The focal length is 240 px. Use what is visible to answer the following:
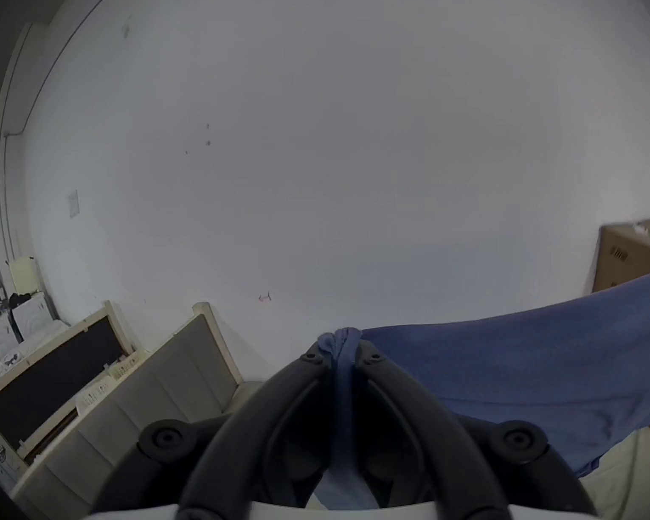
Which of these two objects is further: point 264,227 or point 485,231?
point 264,227

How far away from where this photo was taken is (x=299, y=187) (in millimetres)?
664

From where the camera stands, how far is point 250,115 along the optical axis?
0.621m

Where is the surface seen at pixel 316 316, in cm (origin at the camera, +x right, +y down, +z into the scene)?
(-3.1, 18.9, 79.0)

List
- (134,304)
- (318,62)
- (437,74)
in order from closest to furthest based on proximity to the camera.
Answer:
(437,74) < (318,62) < (134,304)

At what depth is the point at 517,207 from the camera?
0.539 metres

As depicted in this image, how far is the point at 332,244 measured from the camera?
2.294ft

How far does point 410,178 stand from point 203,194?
65.8 centimetres

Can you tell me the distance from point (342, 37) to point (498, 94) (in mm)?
481

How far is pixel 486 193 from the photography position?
0.553 m

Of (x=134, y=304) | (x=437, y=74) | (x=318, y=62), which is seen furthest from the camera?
(x=134, y=304)

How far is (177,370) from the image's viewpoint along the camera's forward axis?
64.8cm

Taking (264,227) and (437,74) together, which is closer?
(437,74)

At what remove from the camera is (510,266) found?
23.57 inches

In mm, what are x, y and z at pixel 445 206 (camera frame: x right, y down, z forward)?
(329, -144, 593)

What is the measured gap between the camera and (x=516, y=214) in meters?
0.547

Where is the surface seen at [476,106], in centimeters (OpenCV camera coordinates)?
(41.1, -41.4, 47.6)

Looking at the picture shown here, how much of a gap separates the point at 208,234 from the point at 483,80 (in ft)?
3.267

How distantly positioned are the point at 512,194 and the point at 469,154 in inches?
7.00

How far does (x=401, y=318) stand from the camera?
0.729m

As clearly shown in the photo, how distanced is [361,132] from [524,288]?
713 mm

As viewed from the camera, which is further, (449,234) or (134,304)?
(134,304)

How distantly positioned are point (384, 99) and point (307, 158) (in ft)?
0.886
